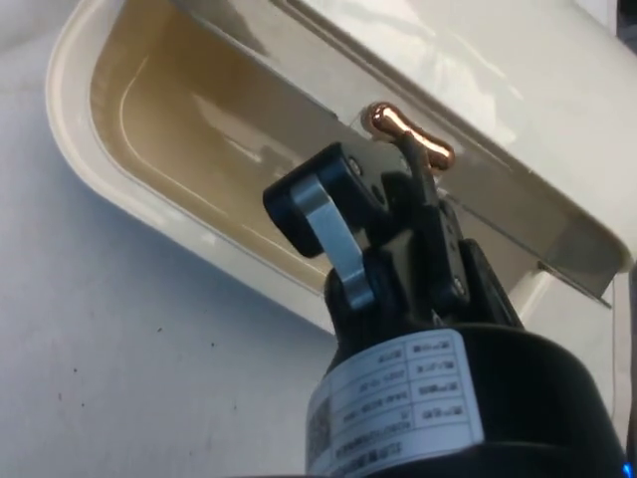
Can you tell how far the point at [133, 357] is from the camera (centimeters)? about 50.3 cm
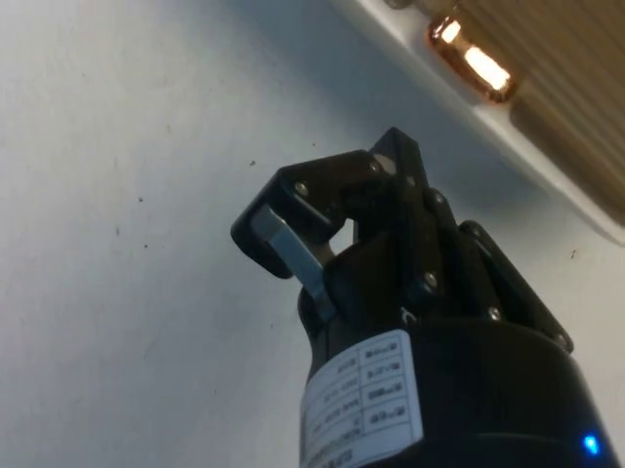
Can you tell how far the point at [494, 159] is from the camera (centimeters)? about 39.2 cm
